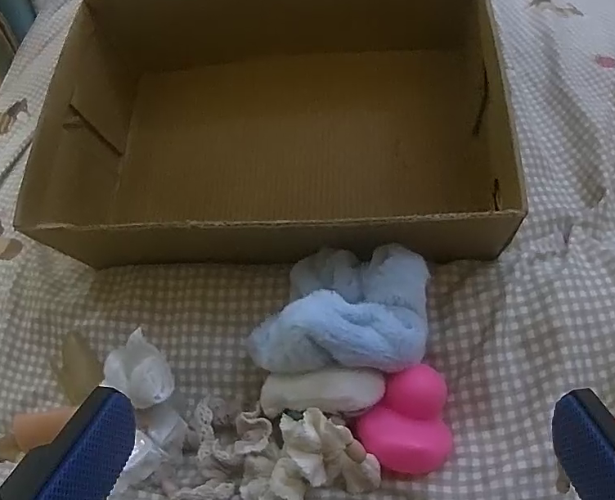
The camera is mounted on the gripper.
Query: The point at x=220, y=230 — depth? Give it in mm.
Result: 249
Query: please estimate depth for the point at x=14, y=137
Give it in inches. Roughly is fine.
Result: 19
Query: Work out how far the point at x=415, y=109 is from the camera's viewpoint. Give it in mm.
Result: 352
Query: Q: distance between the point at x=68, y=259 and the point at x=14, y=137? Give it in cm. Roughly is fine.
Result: 25
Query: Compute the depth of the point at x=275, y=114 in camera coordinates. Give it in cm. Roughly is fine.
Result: 37
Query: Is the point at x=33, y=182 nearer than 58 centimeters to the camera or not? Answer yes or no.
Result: Yes
